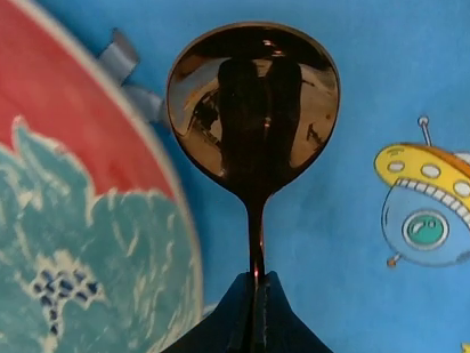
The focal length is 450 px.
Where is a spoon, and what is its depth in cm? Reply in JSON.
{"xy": [253, 87], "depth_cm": 11.8}
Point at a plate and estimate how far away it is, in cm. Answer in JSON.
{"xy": [53, 247], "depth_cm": 19.2}
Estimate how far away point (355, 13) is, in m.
0.132
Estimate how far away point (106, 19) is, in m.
0.147
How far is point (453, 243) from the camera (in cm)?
15.9
